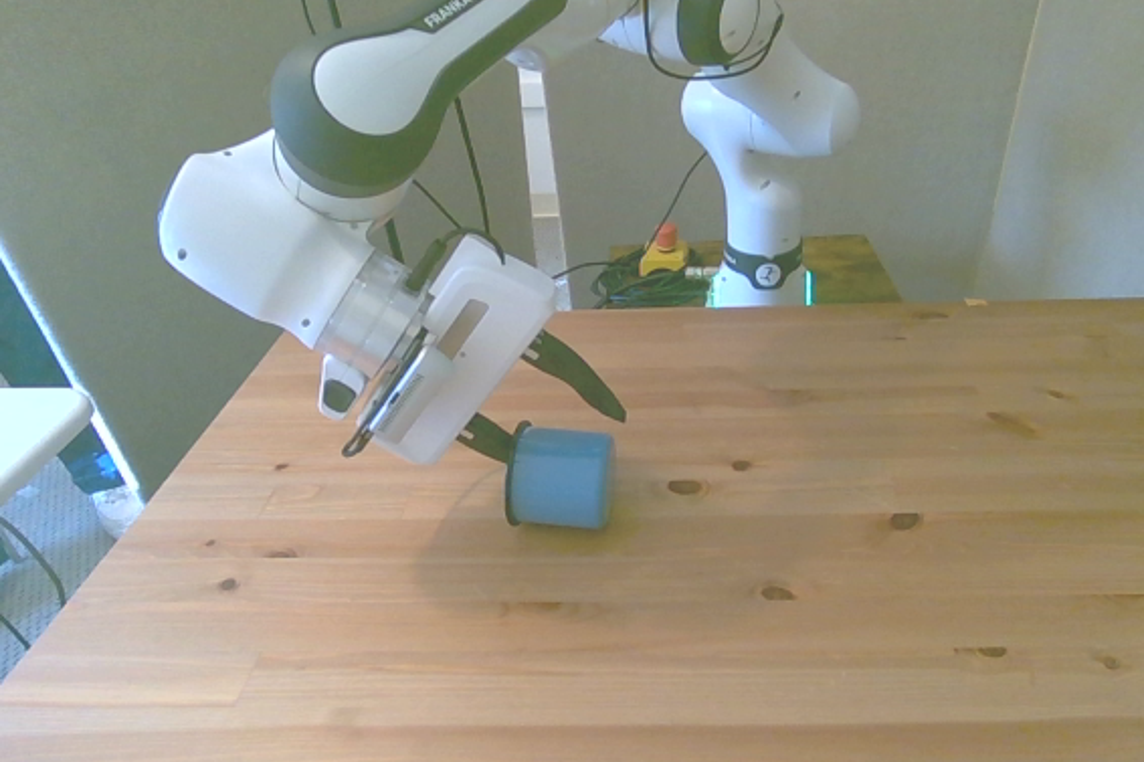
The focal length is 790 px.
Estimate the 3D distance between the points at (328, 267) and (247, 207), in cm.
6.1
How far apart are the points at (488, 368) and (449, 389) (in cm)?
3.7
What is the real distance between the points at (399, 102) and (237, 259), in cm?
14.9
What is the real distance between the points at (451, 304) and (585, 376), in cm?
11.5
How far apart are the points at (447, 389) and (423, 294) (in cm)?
7.7
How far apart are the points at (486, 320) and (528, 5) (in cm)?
23.3
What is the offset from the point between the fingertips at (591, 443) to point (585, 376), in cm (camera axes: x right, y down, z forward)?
-0.2, -5.5, -4.4
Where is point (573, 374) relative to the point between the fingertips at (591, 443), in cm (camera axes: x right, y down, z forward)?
-1.0, -5.7, -5.4
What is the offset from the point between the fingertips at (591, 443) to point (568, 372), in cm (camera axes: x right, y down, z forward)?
-1.3, -5.8, -5.5
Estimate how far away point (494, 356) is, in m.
0.573
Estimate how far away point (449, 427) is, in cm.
61.5
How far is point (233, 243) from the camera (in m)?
0.506
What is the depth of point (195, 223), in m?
0.500
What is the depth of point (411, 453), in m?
0.632
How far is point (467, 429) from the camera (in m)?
0.625
